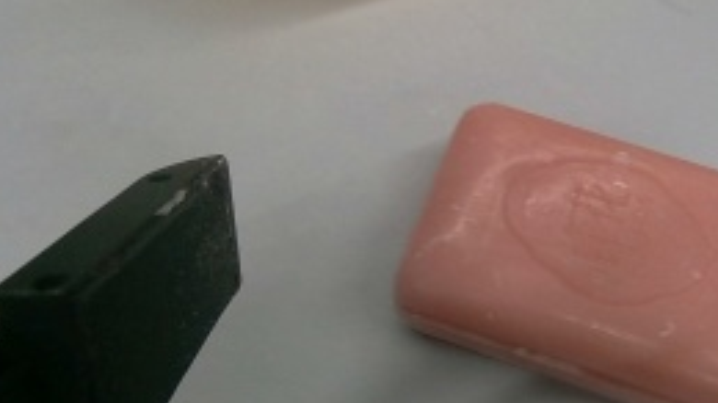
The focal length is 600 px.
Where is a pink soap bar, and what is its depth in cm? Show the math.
Position in the image: (589, 255)
Endpoints: (568, 383), (646, 150)
Apparent size = √((646 − 568)² + (383 − 150)²) = 246 px
Actual size ≈ 5.4 cm
Depth = focal length × actual size ÷ apparent size = 600 × 5.4 ÷ 246 = 13.2 cm
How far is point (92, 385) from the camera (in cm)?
6.1
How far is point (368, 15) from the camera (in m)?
0.193
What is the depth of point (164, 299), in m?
0.074
